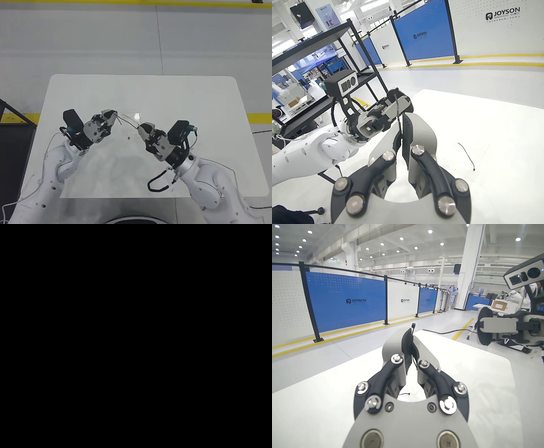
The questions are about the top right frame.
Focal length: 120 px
The distance between the camera and the surface at x=535, y=37 comes out to 59.9 in.
The camera is separated from the black shelf rack at x=321, y=37 by 27.8 in.
The nearer to the camera, of the surface at x=372, y=186 and the surface at x=433, y=61, is the surface at x=372, y=186.
The distance separating the surface at x=490, y=147 and the surface at x=433, y=61 is roughly 121.9 in.
